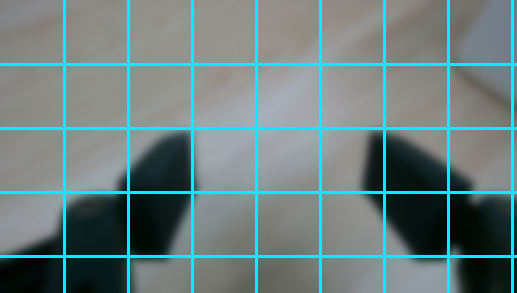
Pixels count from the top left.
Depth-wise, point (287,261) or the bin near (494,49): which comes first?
Point (287,261)

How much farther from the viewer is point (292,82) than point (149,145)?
3.3 cm

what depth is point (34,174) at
16.6 cm

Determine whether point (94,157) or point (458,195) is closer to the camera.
Point (458,195)

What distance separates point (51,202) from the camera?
15.6 cm

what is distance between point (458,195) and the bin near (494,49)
18.9 cm

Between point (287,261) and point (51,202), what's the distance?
14.2 cm

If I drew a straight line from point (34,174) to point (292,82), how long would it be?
18.8 cm

